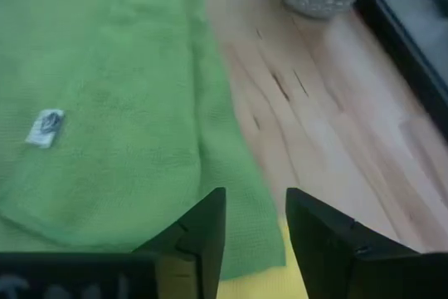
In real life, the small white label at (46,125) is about 22 millimetres long.
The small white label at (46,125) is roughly 14 millimetres across.
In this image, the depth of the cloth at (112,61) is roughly 183 millimetres.
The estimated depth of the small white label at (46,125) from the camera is 151 millimetres.
